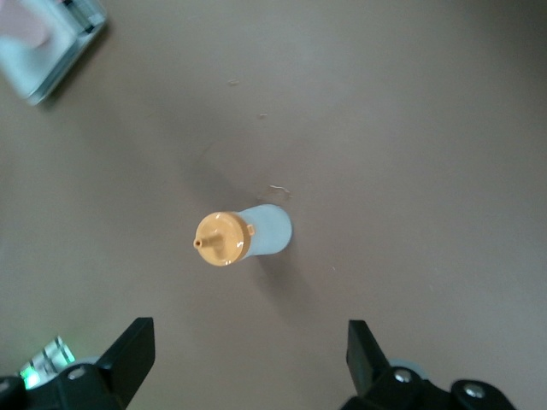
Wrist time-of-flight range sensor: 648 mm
[request] What's the distance to the surface at (452, 201) from the camera position in inches?
[reply] approx. 16.1 inches
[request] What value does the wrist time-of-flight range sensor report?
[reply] 648 mm
[request] Under 30 inches from the camera, the surface at (220, 362)? Write 1 for yes and 0 for no.
[reply] 1
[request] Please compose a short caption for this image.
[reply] Robot gripper above a small toy-like bottle
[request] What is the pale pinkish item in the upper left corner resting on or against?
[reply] A pale blue object
[request] For this image, determine the depth of the bottle seen at (268, 230). Answer in inches.
[reply] approx. 15.4 inches
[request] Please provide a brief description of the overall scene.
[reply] The photo looks down on a plain, greyish-brown surface where a small light-blue object with an orange, spouted top lies on its side. Two black gripper parts enter from the bottom edge, with a bright green glow near the left one. A pale blue object with something pinkish on it is partly visible in the upper left corner.
[request] How far does the surface at (160, 203) lie from the point of view of this shot in inches?
[reply] approx. 20.8 inches
